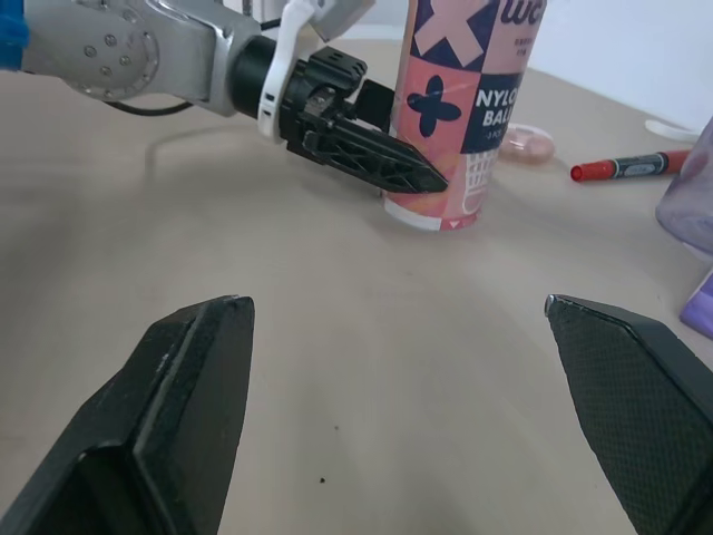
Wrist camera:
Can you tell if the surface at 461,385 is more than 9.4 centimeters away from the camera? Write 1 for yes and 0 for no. 1
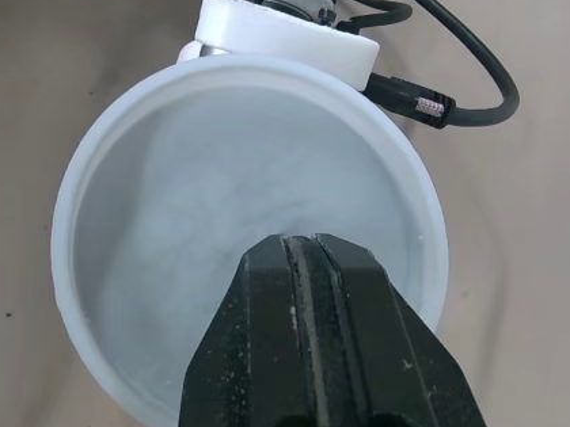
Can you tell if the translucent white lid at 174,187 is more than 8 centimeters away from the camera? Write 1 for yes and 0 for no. 1
